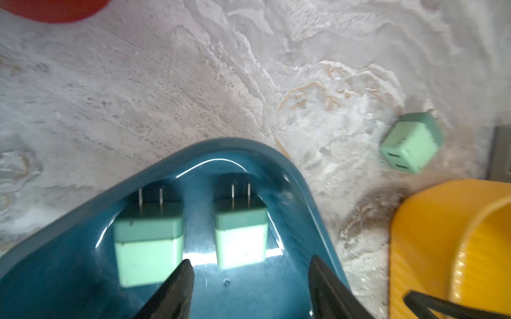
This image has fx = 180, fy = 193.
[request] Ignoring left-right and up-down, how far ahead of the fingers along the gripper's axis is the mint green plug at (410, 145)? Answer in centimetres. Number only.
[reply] 9.6
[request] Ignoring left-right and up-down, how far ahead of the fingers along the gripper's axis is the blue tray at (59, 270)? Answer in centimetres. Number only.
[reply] 0.9
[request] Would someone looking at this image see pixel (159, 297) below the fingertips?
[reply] yes
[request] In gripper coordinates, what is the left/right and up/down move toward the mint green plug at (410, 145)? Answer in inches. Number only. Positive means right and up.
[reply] [+6.0, +1.0]
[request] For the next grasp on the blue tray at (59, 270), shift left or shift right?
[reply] left
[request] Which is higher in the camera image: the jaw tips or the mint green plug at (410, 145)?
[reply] the mint green plug at (410, 145)
